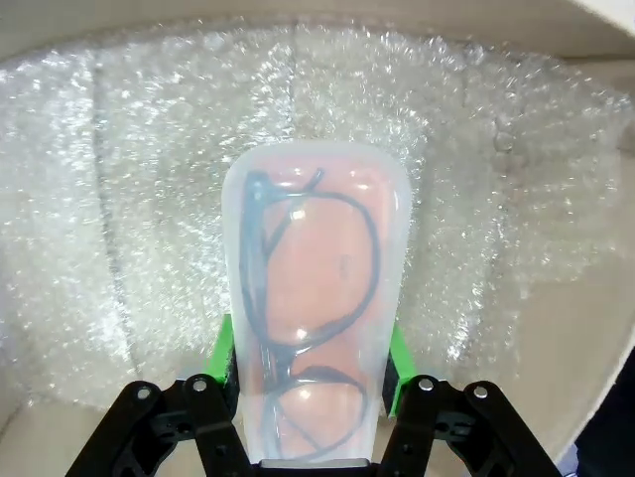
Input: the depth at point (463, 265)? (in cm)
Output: 18.4
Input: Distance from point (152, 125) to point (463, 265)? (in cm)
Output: 17.3
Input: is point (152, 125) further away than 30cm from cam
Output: Nope
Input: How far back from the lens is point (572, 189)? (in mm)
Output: 123
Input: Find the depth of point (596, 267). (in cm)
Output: 11.5
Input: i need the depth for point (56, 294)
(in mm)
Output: 178
